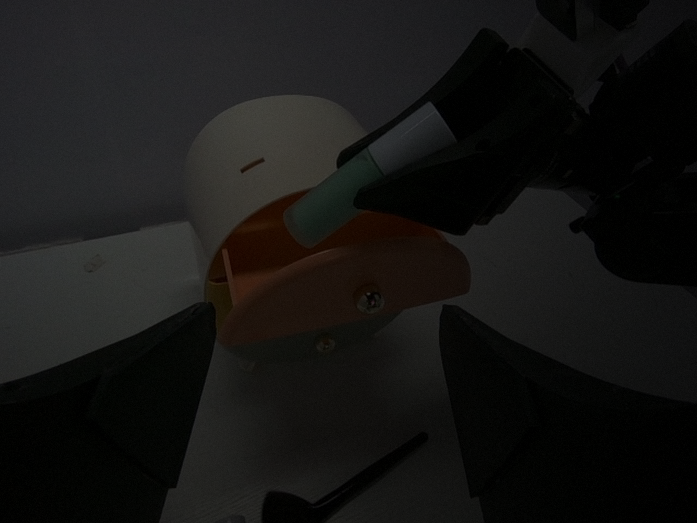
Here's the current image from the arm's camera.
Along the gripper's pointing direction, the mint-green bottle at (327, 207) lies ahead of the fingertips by 11.4 cm.
